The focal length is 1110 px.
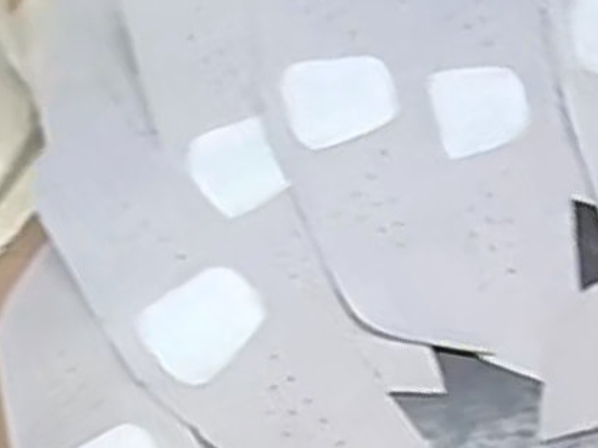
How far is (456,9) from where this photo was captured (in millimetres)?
405

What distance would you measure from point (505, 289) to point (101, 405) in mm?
138

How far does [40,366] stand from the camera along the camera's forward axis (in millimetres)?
386

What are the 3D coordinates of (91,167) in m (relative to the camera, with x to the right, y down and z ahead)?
(-0.072, -0.019, 0.404)

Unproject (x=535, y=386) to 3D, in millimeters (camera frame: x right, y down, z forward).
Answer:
(75, 52, 349)

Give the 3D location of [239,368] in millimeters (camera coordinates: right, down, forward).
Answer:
(-19, 47, 365)

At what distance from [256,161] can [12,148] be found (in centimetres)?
10.4

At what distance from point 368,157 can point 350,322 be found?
61mm

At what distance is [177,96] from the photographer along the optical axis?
408 millimetres

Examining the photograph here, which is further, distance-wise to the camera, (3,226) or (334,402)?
(3,226)

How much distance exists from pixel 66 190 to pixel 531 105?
165 millimetres

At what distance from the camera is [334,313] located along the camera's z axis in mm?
367

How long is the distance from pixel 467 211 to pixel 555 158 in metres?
0.036

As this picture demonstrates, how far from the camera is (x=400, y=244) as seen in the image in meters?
0.376

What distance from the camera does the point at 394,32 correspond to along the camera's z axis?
40.5 centimetres

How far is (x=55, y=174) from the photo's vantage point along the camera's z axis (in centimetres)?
40.7

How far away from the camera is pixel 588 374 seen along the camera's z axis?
13.67 inches

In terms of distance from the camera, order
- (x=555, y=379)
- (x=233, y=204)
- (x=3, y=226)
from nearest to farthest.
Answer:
(x=555, y=379), (x=233, y=204), (x=3, y=226)

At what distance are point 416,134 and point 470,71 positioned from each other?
0.030 metres

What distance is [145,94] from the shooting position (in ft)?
1.347

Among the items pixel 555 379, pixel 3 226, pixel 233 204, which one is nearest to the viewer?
pixel 555 379

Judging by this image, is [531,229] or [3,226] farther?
[3,226]
